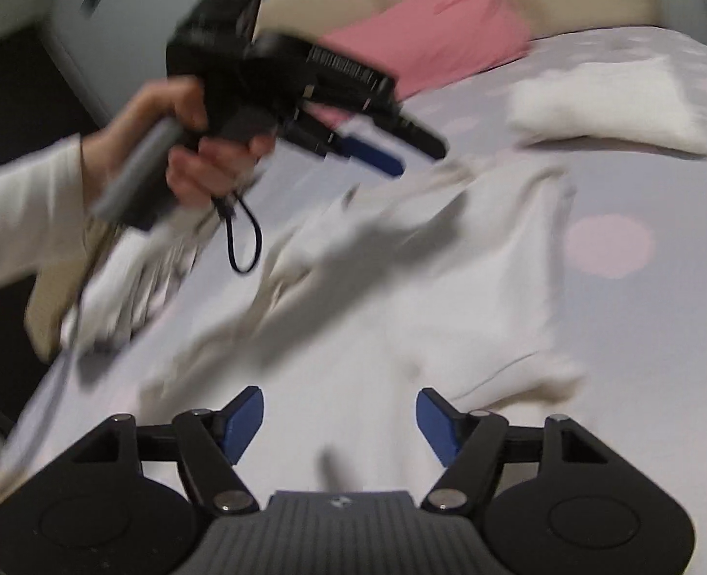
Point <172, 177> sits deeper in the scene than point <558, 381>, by 2.0 in.
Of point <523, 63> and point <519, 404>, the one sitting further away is point <523, 63>.
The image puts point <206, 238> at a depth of 28.3 in.
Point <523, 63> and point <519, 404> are 32.5 in apart.
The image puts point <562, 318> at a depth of 7.5 in.
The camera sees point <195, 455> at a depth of 2.7 in.
